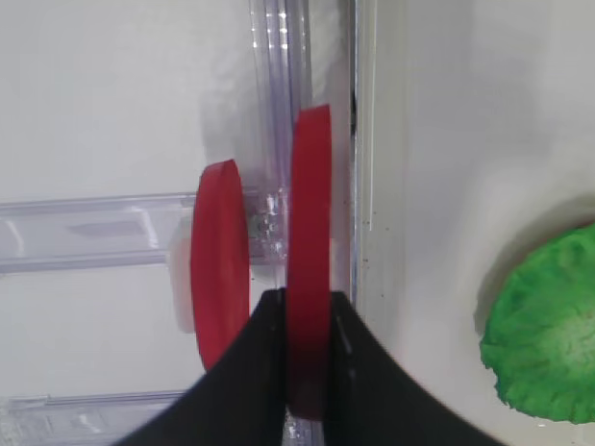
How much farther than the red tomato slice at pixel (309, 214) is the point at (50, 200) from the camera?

0.117 metres

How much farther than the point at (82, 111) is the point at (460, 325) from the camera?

0.050 metres

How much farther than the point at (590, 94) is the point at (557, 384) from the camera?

0.046 metres

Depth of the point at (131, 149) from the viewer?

0.202 metres

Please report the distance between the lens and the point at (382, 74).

0.188 metres

